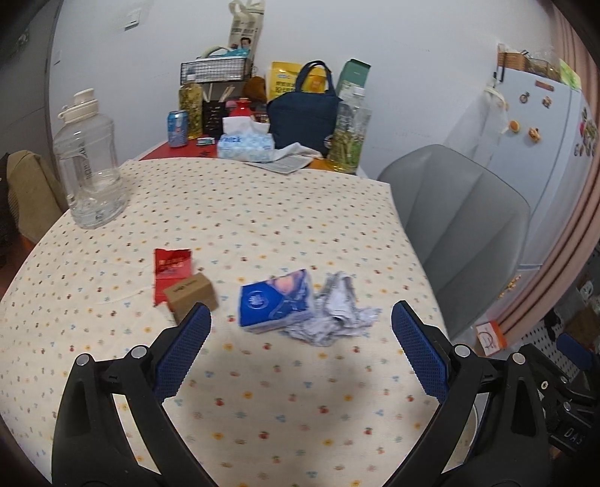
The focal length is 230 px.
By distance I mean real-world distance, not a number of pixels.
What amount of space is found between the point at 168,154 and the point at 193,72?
0.373 m

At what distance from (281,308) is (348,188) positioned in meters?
0.367

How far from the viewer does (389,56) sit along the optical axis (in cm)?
68.2

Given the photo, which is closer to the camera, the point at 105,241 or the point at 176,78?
the point at 105,241

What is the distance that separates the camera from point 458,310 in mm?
446

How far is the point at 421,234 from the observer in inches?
23.68

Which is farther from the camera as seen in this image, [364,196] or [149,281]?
[364,196]

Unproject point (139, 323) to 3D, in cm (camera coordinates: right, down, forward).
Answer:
(-16.7, 8.7, 18.7)

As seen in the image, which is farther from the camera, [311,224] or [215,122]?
[215,122]

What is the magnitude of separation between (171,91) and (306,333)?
42.91 inches

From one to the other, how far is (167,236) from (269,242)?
0.499ft

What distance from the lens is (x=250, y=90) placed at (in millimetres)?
733

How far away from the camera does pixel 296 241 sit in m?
0.331

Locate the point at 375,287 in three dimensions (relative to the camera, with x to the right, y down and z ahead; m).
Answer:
(0.098, 0.061, 0.284)

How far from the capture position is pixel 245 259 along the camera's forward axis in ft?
0.937

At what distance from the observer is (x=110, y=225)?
11.37 inches

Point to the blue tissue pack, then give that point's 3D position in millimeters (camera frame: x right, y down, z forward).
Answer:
[276,302], at (-22, 59, 214)

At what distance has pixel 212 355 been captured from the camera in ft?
0.602
